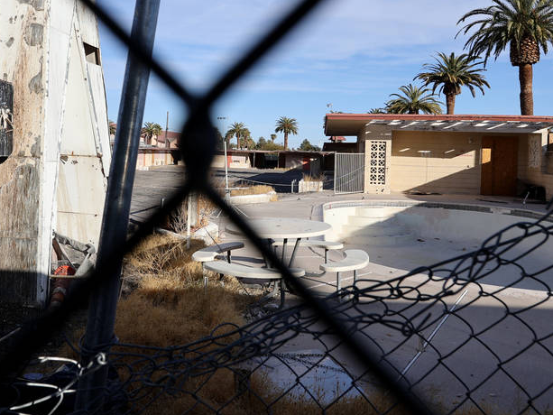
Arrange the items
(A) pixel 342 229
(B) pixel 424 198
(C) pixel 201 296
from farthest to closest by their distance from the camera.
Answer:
1. (B) pixel 424 198
2. (A) pixel 342 229
3. (C) pixel 201 296

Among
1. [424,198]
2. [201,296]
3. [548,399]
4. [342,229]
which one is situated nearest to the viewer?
[548,399]

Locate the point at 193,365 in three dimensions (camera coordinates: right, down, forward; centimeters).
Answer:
(-26, 47, 165)

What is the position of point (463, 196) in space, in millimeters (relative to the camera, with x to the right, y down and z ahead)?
(7205, -538, 22317)

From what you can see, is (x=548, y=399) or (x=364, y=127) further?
(x=364, y=127)

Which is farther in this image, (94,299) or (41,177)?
(41,177)

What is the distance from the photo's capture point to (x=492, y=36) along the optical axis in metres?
20.7

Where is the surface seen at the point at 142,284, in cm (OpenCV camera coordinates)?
(-160, 90, 628)

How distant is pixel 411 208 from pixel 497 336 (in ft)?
36.2

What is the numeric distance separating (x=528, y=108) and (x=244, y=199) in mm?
11783

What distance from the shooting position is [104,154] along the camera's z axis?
6535 mm

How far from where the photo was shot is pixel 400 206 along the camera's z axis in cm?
1665

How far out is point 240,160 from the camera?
49435mm

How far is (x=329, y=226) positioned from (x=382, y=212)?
8524 mm

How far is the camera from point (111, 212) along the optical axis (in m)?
0.93

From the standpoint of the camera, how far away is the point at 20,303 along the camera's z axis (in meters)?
5.23

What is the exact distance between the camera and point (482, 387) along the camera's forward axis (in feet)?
14.2

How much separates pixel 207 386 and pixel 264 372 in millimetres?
644

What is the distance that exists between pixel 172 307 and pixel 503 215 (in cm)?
1191

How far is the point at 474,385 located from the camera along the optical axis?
14.4 ft

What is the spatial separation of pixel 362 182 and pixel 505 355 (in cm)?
1710

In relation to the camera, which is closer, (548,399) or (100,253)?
(100,253)

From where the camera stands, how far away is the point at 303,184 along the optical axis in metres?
22.0
